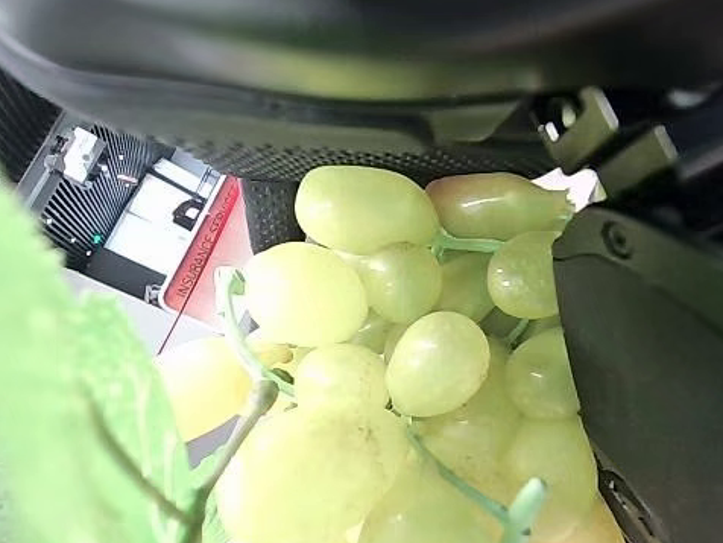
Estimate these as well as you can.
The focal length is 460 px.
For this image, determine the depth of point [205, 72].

Close to 5.9 cm.

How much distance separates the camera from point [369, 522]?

7.5 cm, roughly.

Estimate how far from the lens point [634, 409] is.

6.8 cm or so.

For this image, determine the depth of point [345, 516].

7.3 cm, roughly.

